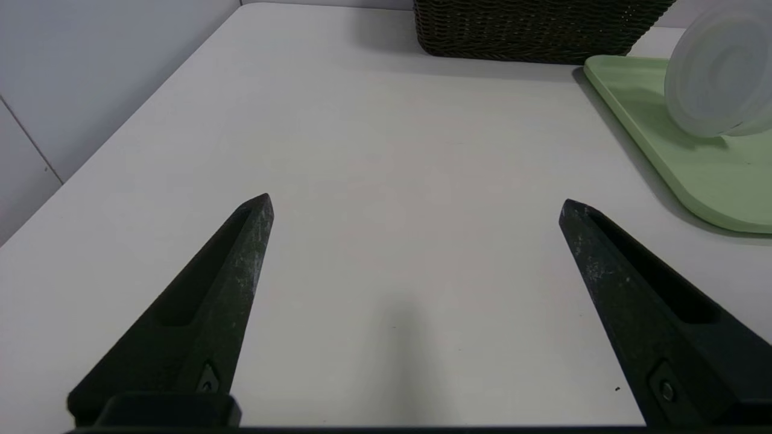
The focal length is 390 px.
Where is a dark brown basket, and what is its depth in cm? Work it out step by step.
Location: (529, 31)
Edge pixels: (417, 32), (645, 32)
Span in the image = 645 - 417 = 228 px
Physical span ≈ 23.9 cm
Depth = focal length × physical span / span in the image = 390 × 23.9 / 228 = 40.9 cm
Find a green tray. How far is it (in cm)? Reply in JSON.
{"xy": [714, 170], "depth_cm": 30.0}
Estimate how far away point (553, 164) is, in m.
0.301
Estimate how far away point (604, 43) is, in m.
0.419
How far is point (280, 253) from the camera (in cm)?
22.7
